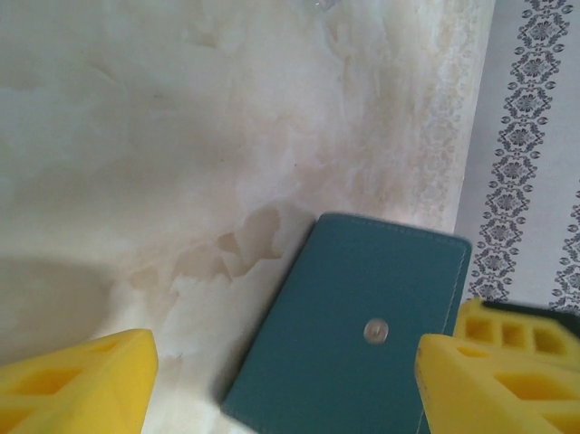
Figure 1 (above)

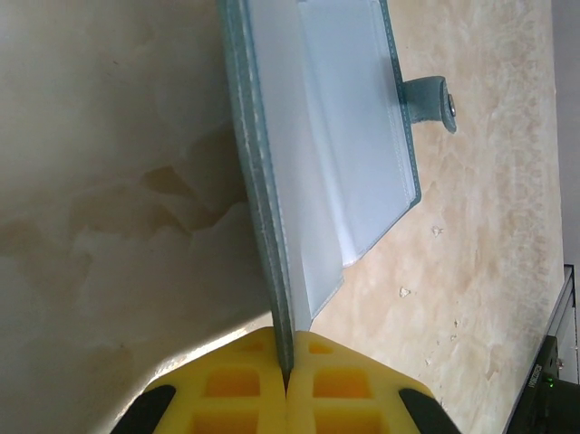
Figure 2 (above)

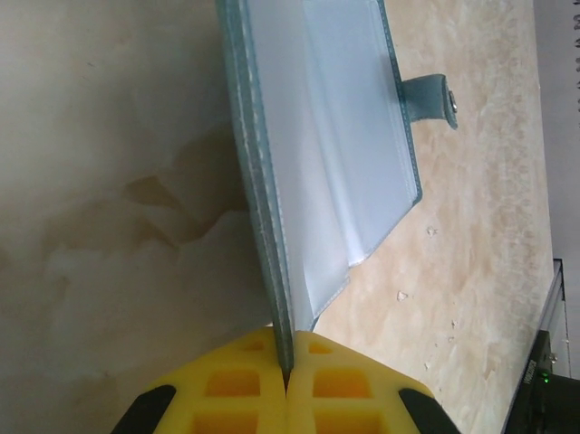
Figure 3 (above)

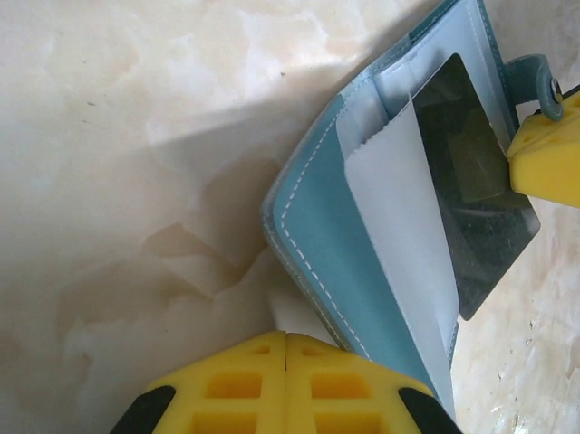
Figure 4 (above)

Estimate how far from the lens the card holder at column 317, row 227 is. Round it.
8 centimetres.
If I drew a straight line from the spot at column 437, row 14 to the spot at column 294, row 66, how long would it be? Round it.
7 centimetres.
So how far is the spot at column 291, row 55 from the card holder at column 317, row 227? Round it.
5 centimetres.
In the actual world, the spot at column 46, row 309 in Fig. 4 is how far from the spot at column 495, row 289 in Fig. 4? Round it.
19 centimetres.
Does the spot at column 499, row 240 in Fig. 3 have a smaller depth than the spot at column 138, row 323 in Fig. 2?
No.
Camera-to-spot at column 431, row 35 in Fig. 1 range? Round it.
31 centimetres.
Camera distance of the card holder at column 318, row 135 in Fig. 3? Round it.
13 centimetres.
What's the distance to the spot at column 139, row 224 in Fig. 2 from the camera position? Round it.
9 centimetres.
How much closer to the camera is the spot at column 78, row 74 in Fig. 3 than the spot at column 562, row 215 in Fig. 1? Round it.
53 centimetres.
